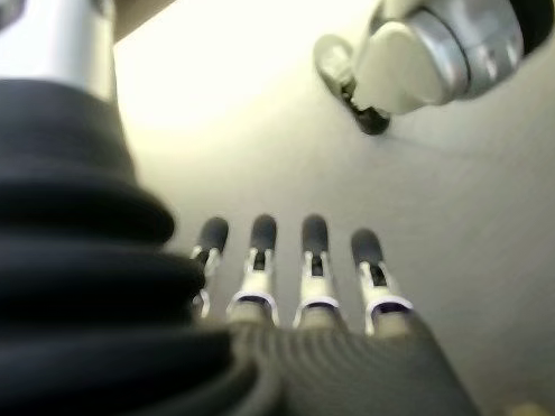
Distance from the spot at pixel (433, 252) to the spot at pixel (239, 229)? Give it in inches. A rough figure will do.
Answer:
12in
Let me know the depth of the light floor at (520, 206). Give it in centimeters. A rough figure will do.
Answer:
55cm
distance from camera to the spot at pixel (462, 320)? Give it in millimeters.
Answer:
583mm
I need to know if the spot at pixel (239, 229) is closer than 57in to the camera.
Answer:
yes
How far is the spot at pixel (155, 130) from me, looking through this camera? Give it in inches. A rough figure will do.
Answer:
23in
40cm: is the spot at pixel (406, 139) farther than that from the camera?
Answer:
yes
